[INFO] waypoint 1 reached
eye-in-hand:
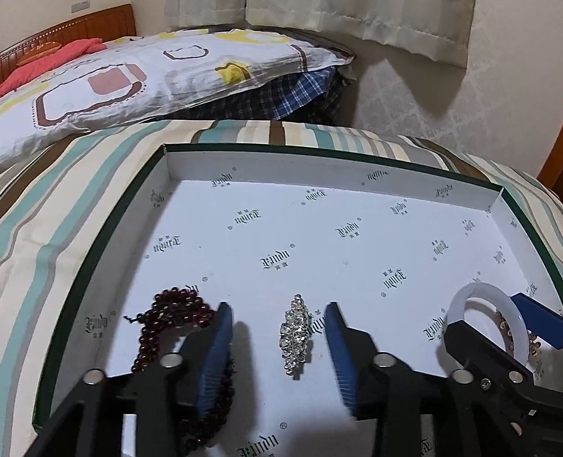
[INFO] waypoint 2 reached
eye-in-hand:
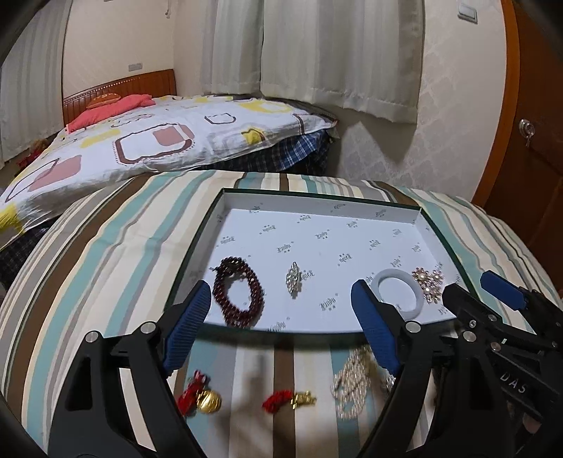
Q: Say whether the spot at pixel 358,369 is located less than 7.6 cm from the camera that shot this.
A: no
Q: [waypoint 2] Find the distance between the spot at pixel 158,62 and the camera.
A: 166.9 cm
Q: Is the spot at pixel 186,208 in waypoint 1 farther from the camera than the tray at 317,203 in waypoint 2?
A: no
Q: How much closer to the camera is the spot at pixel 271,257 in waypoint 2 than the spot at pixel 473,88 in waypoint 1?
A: 29.1 cm
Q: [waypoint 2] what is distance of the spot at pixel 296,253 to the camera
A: 26.3 cm
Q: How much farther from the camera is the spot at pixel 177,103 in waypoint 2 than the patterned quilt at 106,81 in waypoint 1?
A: 81.7 cm
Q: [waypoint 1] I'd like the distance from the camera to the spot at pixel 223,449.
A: 8.5 cm
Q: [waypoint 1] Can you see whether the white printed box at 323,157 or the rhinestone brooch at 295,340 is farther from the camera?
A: the white printed box
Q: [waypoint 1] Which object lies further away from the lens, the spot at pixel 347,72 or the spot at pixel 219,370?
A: the spot at pixel 347,72
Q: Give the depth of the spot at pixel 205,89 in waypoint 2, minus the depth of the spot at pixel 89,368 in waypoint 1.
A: 128.6 cm
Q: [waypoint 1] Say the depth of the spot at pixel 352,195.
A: 21.7 cm
